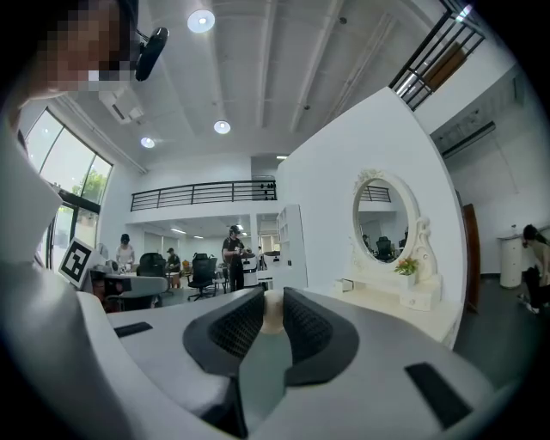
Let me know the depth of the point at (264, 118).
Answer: 483.3 cm
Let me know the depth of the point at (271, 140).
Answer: 550.2 cm
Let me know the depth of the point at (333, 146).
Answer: 118.8 cm
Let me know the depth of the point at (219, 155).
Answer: 500.0 cm
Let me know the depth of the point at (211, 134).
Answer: 491.4 cm
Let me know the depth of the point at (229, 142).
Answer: 512.3 cm
